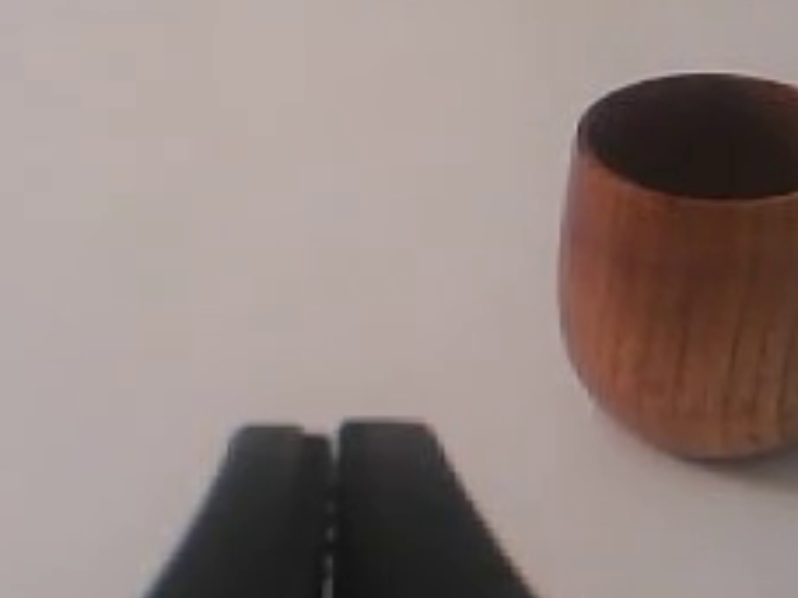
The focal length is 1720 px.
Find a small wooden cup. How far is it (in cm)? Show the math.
Pixel: (719, 208)
Opposite edges: (717, 75), (717, 456)
Apparent size = 456 − 75 = 381 px
Actual size ≈ 9.1 cm
Distance = focal length × actual size / apparent size = 1720 × 9.1 / 381 = 41.1 cm
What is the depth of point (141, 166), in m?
0.551
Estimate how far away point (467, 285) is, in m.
0.481
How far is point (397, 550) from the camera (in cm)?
9.7
